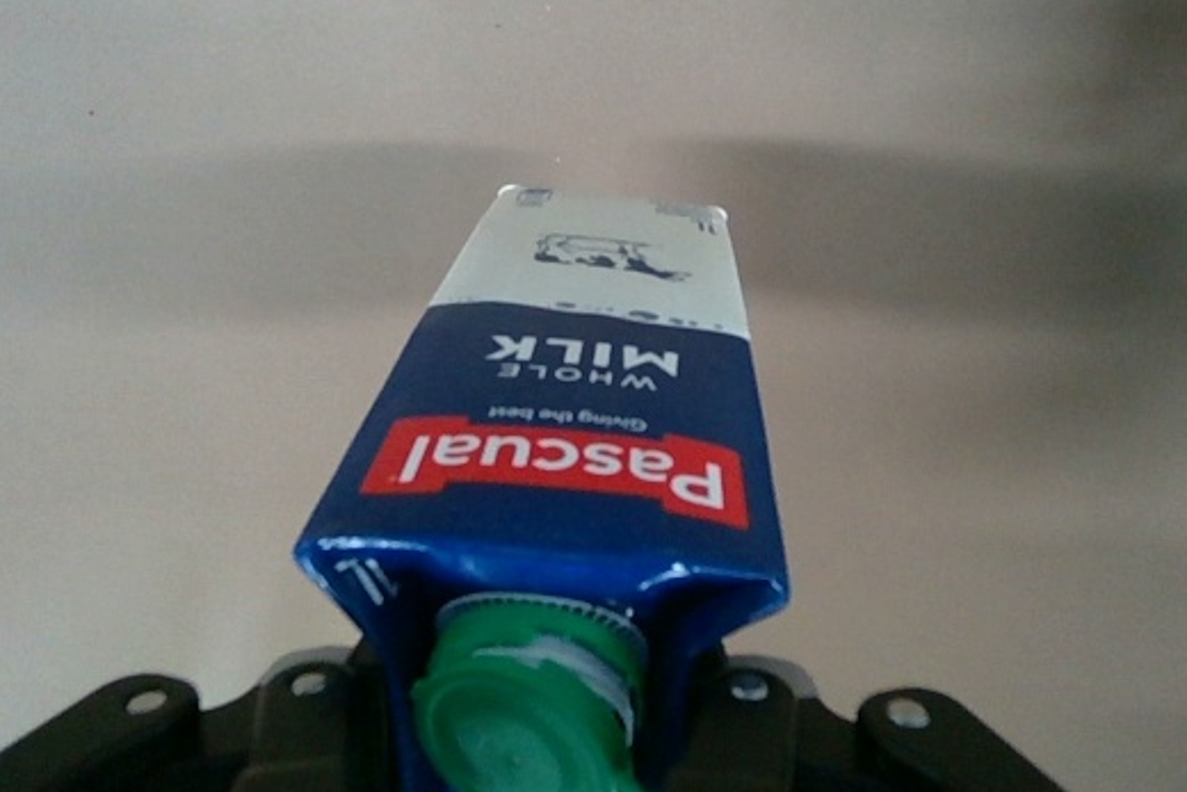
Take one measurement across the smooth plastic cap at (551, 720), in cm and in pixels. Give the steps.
True size ≈ 2.9 cm
Edge pixels: (414, 720), (635, 720)
Size in pixels = 635 - 414 = 221 px
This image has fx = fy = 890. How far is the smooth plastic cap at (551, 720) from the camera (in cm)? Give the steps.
Depth = focal length · true size / size in pixels = 890 · 2.9 / 221 = 11.7 cm
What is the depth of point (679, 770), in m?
0.091
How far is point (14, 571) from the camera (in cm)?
59.0
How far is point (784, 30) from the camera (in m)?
0.411
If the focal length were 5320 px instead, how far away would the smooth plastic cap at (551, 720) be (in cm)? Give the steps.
Depth = focal length · true size / size in pixels = 5320 · 2.9 / 221 = 69.8 cm
